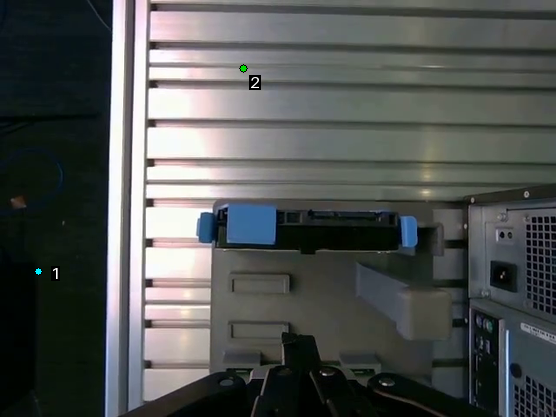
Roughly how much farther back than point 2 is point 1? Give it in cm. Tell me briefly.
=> 79.5 centimeters farther.
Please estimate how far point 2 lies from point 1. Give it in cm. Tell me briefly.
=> Somewhere around 115.8 centimeters.
